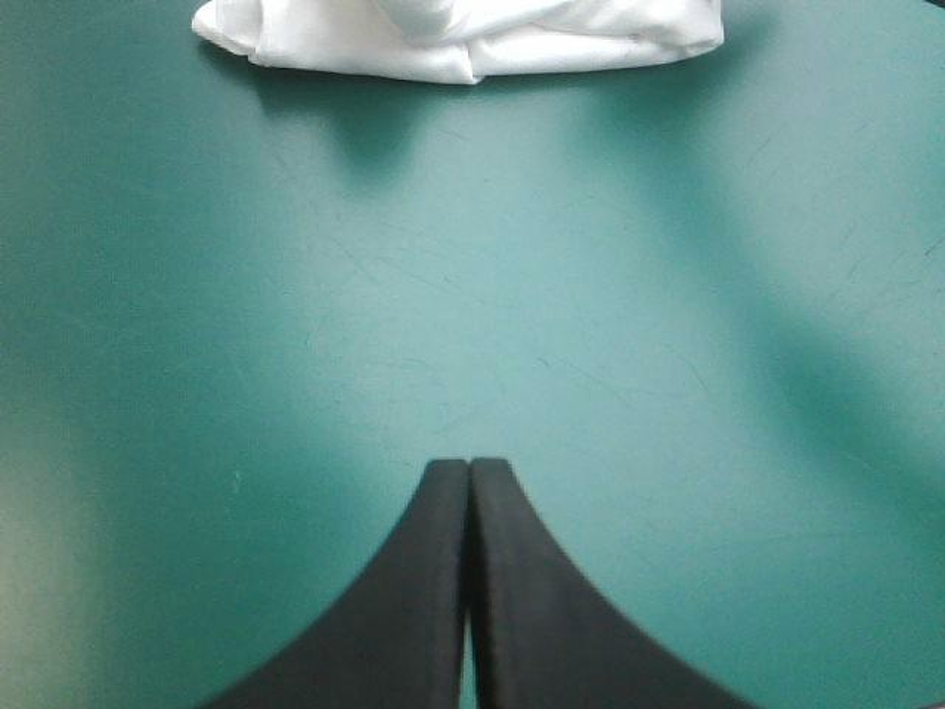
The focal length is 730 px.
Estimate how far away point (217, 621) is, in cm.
30.4
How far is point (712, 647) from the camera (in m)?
0.34
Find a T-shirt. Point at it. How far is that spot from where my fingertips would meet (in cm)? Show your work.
Where the fingertips would meet: at (475, 510), depth ≈ 12.0 cm
T-shirt: at (458, 37), depth ≈ 36.4 cm
Forward = object depth − fingertip depth = 36.4 − 12.0 = 24.4 cm
Right of the fingertips ≈ -0.5 cm
Down from the fingertips ≈ -17.1 cm
Total distance = √(forward² + right² + down²) = √(24.4² + (-0.5)² + (-17.1)²) = 29.8 cm
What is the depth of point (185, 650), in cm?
29.9
